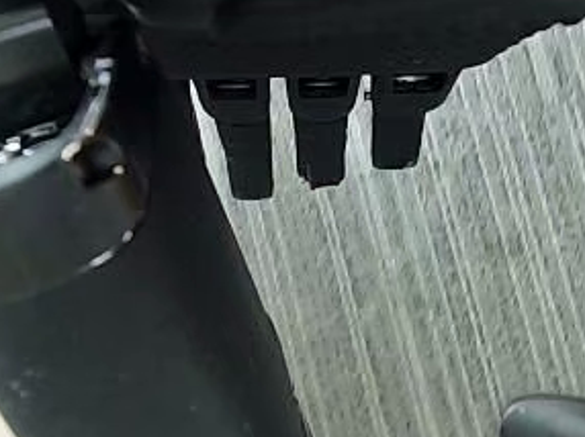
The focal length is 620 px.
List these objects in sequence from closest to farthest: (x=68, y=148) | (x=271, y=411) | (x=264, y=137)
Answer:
(x=68, y=148) < (x=271, y=411) < (x=264, y=137)

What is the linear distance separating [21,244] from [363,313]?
582mm

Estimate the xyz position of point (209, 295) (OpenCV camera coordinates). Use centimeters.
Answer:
(-1.0, 0.9, 7.4)

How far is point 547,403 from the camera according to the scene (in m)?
0.564

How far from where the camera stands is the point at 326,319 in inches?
25.14

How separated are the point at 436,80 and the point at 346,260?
52.3 cm

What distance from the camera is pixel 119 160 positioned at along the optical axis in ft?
0.197

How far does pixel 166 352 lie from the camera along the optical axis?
0.070 metres

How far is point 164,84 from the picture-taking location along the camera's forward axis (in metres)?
0.071

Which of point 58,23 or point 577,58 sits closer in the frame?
point 58,23

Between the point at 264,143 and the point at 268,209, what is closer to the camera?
the point at 264,143

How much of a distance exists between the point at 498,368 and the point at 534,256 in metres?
0.109

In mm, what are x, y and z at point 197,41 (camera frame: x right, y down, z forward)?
(-10, -19, 65)

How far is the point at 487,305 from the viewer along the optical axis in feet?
1.926

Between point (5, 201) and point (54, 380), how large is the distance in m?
0.023

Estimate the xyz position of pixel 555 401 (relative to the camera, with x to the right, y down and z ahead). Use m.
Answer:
(0.230, 0.162, 0.563)

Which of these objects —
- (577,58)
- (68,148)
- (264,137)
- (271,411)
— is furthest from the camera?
(577,58)

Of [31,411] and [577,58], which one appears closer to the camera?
[31,411]

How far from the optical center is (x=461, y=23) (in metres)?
0.065

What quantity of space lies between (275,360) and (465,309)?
534 mm

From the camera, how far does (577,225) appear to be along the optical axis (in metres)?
0.565

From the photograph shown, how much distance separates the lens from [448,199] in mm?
600
